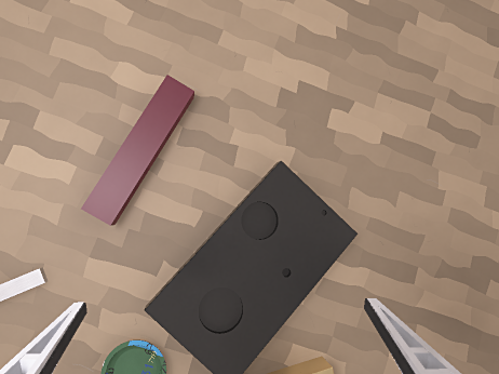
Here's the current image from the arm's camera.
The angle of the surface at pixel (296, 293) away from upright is 90°.
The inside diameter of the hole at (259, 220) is 1.6 inches.
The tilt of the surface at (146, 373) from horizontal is 0°.
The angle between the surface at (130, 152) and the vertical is 90°.
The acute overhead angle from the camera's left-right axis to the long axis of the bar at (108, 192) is 60°.
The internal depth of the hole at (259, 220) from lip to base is 0.3 inches.
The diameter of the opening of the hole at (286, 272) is 0.4 inches.
